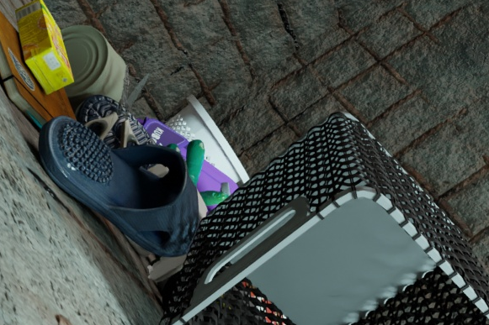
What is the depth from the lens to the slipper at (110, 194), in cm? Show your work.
Opposite edges: (42, 126), (194, 237)
Real size across the view ~ 20.3 cm
Size in pixels = sqrt((194 - 42)**2 + (237 - 126)**2) = 188 px
Focal length ~ 770 px
Distance = focal length * real size / size in pixels = 770 * 20.3 / 188 = 83.1 cm
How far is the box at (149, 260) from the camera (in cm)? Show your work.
Opposite edges: (197, 191), (154, 282)
Real size across the view ~ 12.9 cm
Size in pixels = sqrt((197 - 154)**2 + (282 - 191)**2) = 101 px
Distance = focal length * real size / size in pixels = 770 * 12.9 / 101 = 98.3 cm
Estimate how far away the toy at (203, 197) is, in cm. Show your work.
Opposite edges: (198, 139), (155, 280)
Real size across the view ~ 20.9 cm
Size in pixels = sqrt((198 - 155)**2 + (280 - 139)**2) = 147 px
Distance = focal length * real size / size in pixels = 770 * 20.9 / 147 = 109.5 cm
